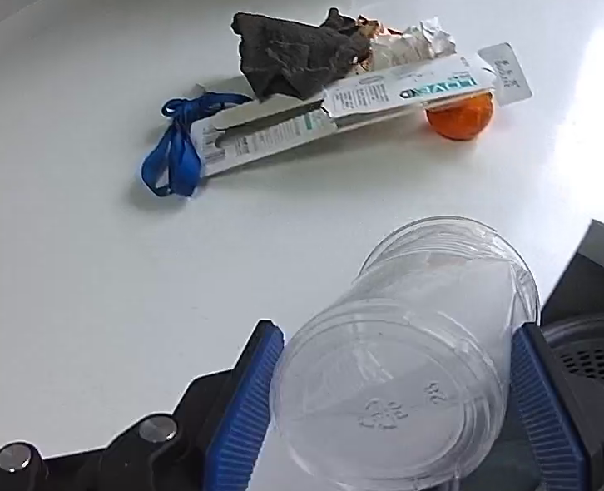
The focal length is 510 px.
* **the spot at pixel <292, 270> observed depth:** 29.4 cm
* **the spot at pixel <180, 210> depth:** 32.8 cm
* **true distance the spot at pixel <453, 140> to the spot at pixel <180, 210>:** 19.6 cm
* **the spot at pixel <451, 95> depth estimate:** 29.8 cm
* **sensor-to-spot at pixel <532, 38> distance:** 43.2 cm
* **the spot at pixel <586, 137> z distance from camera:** 34.3 cm
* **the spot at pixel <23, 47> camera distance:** 49.2 cm
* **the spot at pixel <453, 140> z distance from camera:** 34.8 cm
